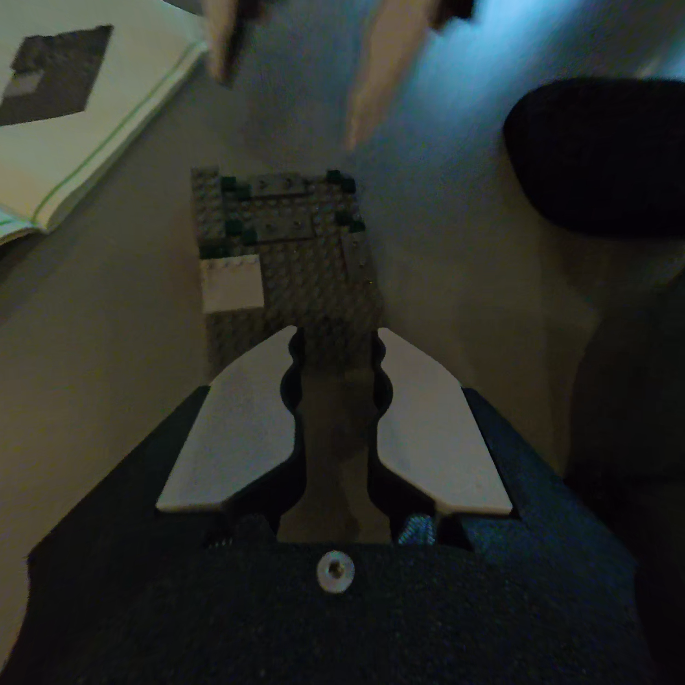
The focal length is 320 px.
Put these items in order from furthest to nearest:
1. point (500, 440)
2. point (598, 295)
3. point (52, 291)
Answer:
1. point (598, 295)
2. point (52, 291)
3. point (500, 440)

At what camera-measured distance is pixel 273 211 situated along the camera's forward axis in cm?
19.5

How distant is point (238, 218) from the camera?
0.193 metres

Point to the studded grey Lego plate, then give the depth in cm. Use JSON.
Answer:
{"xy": [310, 270], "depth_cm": 18.5}

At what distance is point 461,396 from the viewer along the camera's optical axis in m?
0.090

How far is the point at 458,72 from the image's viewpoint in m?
0.257

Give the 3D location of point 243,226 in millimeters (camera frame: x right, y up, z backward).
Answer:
(-59, 69, -190)

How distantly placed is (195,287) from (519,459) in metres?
0.173

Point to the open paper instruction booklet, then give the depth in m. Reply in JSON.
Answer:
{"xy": [45, 139], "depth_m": 0.195}

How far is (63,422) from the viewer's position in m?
0.150

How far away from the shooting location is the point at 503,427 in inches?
3.17

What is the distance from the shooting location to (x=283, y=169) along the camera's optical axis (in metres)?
0.210

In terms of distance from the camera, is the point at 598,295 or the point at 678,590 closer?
the point at 678,590

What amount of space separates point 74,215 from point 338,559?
0.232m

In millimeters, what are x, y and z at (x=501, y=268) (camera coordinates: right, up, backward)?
(101, 47, -203)

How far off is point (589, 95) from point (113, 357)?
0.352 metres

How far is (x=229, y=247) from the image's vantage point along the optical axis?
18.6cm

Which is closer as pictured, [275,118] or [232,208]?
[232,208]

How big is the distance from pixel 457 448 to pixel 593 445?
15.1cm
